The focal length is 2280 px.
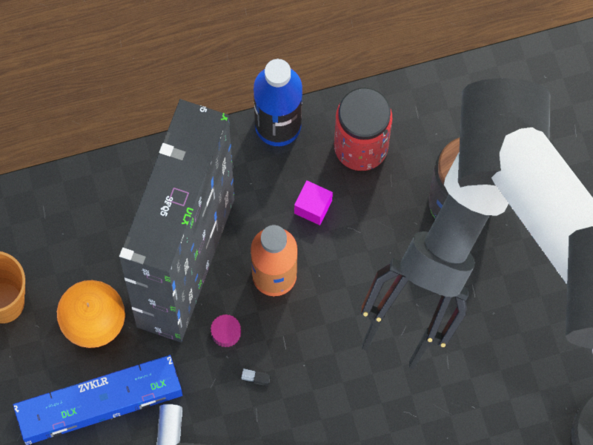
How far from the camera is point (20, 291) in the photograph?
104.99 inches

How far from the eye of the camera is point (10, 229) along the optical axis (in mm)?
2788

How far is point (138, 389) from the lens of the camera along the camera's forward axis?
2693 mm

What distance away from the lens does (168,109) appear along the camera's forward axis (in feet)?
11.617

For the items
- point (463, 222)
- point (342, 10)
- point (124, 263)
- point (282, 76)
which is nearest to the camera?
point (463, 222)

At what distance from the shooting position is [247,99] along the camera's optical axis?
11.636ft

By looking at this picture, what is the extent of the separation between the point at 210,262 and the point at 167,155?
305mm

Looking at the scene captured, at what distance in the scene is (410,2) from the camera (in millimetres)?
3595

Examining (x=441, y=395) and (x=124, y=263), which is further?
(x=441, y=395)

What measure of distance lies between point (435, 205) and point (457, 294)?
41.5cm

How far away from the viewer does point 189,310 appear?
2721 mm

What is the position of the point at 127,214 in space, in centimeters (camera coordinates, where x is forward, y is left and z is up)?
(279.4, 20.7, 1.0)

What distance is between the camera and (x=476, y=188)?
7.421ft

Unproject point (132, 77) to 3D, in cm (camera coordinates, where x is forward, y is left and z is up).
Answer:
(355.6, 25.6, 22.6)

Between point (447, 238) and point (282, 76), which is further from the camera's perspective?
point (282, 76)

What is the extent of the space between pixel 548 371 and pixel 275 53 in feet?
3.277

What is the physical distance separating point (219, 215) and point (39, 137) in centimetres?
88.5
